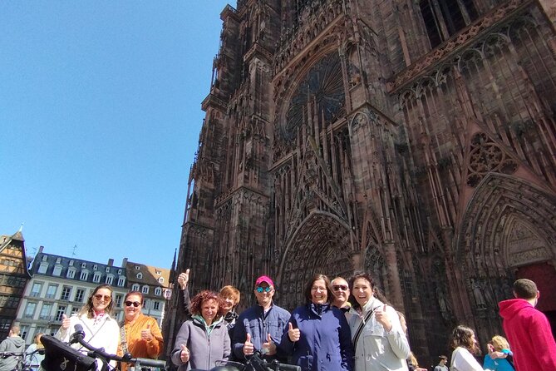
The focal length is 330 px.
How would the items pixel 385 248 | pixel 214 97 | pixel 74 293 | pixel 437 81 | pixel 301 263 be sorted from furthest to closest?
pixel 74 293
pixel 214 97
pixel 301 263
pixel 437 81
pixel 385 248

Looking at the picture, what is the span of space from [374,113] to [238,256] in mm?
7950

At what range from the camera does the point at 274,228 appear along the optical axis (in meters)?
14.8

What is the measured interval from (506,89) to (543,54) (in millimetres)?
1090

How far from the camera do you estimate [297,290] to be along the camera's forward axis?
12320 mm

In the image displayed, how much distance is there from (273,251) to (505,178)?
29.2 feet

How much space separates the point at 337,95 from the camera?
1490 cm

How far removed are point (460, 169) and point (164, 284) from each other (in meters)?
40.9

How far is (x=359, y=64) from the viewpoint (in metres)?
11.8

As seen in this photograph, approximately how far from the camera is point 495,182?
325 inches

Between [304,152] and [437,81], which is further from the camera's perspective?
[304,152]

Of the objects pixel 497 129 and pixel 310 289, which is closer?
pixel 310 289

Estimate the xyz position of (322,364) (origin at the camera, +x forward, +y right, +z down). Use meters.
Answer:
(2.70, 0.37, 1.47)

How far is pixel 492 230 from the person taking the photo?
8.16 m

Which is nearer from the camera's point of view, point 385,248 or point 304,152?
point 385,248

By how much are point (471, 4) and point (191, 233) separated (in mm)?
16232

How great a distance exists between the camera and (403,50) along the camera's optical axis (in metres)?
12.5

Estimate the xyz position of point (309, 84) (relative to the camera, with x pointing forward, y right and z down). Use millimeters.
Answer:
(16859, 1619, -5177)

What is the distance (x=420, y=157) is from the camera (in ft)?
34.2

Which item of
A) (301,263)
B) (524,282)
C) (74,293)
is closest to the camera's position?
(524,282)

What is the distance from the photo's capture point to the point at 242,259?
14.1m

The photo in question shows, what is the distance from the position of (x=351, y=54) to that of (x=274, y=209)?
7.39 m

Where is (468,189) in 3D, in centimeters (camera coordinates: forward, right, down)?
(870, 504, 10)
